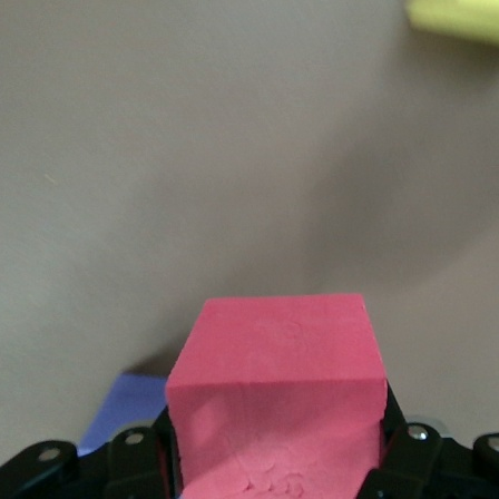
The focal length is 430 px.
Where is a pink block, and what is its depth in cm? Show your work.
Pixel: (275, 388)
Opposite edges: (167, 397), (385, 397)
Span in the image = 385 − 167 = 218 px
Real span ≈ 5.9 cm
Depth = focal length × real span ÷ span in the image = 430 × 5.9 ÷ 218 = 11.6 cm
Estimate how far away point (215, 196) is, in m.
0.232
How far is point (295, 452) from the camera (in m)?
0.119
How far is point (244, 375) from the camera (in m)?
0.118
